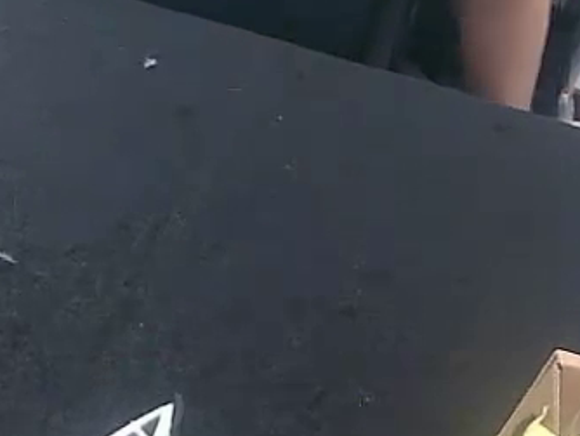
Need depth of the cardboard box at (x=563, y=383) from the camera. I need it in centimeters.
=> Seen from the camera, the cardboard box at (x=563, y=383) lies at a depth of 23.6 cm.
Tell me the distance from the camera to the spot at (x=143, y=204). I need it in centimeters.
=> The image puts the spot at (x=143, y=204) at a depth of 32.6 cm.
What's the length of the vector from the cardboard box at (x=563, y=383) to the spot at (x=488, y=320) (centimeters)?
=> Measured point to point, the cardboard box at (x=563, y=383) and the spot at (x=488, y=320) are 8.3 cm apart.
